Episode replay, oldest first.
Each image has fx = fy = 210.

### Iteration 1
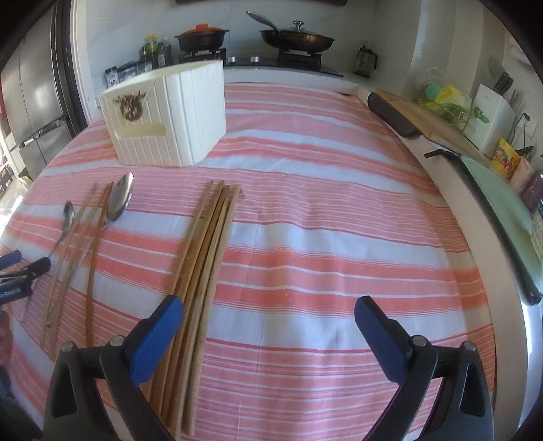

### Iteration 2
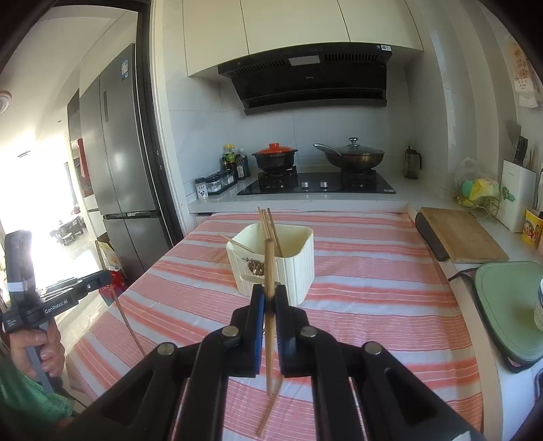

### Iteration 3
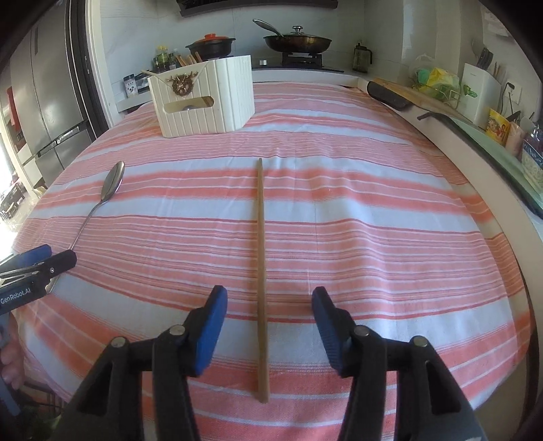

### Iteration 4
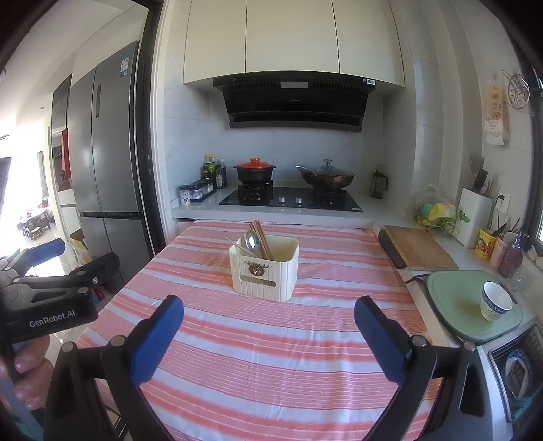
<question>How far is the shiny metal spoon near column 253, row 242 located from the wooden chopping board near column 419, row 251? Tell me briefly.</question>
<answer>About 56.1 cm apart.</answer>
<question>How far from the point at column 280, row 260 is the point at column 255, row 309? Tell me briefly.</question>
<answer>Around 15.8 cm.</answer>
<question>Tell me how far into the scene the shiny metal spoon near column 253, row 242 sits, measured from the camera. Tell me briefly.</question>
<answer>I'd say 56.1 cm.</answer>
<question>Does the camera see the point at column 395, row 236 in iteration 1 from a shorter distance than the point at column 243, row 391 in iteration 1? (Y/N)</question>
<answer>N</answer>
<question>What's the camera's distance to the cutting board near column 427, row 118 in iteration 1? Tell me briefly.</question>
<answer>Roughly 30.7 cm.</answer>
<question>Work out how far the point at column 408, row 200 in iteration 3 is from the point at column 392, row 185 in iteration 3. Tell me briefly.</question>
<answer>About 2.7 cm, straight-line.</answer>
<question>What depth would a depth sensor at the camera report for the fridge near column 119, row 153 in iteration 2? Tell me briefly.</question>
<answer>The fridge near column 119, row 153 in iteration 2 sits about 94.2 cm away.</answer>
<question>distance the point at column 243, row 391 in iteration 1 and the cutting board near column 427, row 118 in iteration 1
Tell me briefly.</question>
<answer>Roughly 55.6 cm.</answer>
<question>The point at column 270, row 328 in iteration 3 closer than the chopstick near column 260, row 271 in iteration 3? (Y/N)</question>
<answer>Y</answer>
